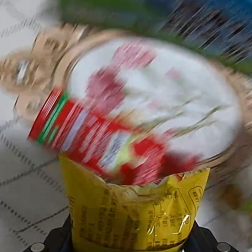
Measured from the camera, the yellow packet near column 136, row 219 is 2.7 inches away.
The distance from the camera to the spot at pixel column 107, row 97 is 7.5 inches.
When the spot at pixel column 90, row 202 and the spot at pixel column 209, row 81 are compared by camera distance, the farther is the spot at pixel column 209, row 81.
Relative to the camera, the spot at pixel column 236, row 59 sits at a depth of 8.9 inches.
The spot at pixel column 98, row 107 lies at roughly 7.4 inches from the camera.
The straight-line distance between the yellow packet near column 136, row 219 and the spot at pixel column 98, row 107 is 5.3 inches.
